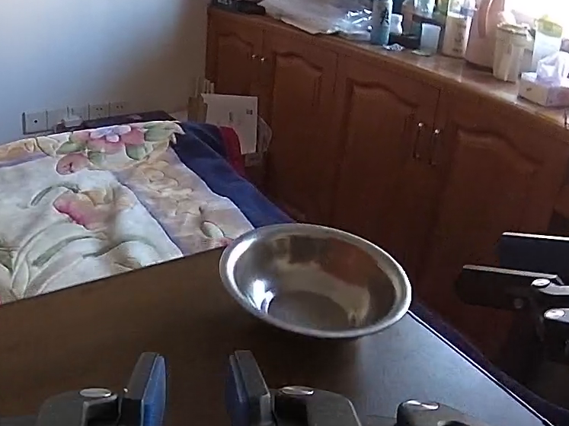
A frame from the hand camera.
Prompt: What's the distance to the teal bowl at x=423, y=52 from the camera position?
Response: This image doesn't seem to have a teal bowl in it.

